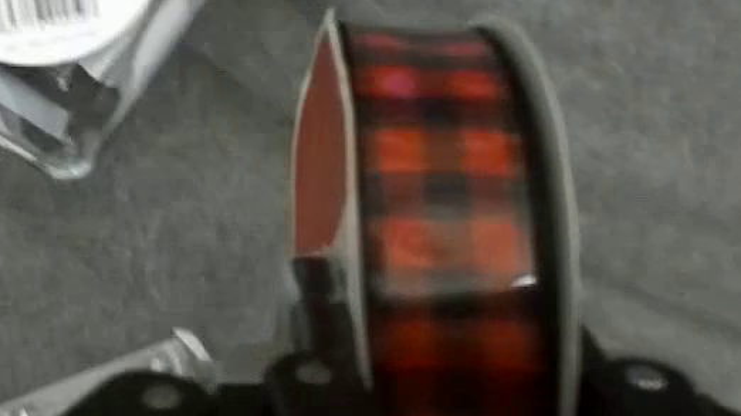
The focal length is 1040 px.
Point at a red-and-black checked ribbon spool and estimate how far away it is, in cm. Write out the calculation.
Pixel: (430, 146)
Endpoints: (341, 284), (577, 284)
Size in the image = 577 - 341 = 236 px
Actual size ≈ 3.2 cm
Distance from the camera = focal length × actual size / size in the image = 1040 × 3.2 / 236 = 14.1 cm
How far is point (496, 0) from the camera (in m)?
0.352
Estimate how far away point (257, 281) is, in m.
0.368
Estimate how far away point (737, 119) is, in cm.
37.4
